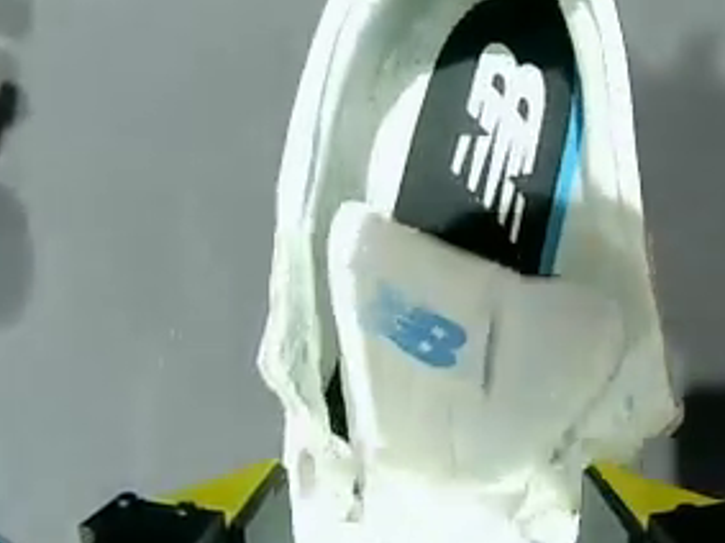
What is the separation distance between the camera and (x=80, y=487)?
0.268 metres

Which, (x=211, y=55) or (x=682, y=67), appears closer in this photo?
(x=682, y=67)

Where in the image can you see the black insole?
(500, 134)

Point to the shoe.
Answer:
[467,275]

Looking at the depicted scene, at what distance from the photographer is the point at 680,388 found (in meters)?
0.192

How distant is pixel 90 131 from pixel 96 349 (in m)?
0.107

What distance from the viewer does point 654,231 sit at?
18.9cm

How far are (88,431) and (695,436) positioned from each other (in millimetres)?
300

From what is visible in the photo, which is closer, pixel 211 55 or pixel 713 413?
pixel 713 413

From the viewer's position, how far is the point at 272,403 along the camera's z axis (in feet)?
0.760

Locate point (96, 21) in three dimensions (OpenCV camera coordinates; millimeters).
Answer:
(-143, -125, 235)

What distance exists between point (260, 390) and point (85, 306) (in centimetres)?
10.4

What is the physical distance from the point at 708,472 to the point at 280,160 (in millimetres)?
230

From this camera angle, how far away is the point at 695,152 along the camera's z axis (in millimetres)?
181

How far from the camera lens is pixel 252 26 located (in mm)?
217

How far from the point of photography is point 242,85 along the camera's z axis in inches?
8.66

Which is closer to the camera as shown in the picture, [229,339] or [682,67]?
[682,67]

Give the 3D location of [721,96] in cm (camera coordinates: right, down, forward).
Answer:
(14.2, -7.3, 17.6)

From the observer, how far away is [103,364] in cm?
25.2
